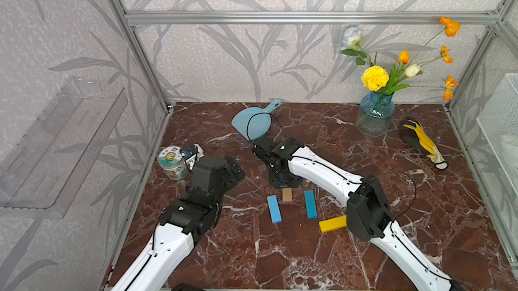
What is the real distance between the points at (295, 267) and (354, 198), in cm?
34.1
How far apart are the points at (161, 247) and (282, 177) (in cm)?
39.3
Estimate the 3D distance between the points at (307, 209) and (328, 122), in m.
0.384
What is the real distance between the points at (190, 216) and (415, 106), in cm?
100.2
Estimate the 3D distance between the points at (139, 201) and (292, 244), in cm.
50.9
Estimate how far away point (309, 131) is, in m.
1.154
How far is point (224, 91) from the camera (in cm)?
123.0
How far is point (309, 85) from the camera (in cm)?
121.1
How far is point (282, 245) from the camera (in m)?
0.874
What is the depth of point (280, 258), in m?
0.851
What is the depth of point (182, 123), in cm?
117.5
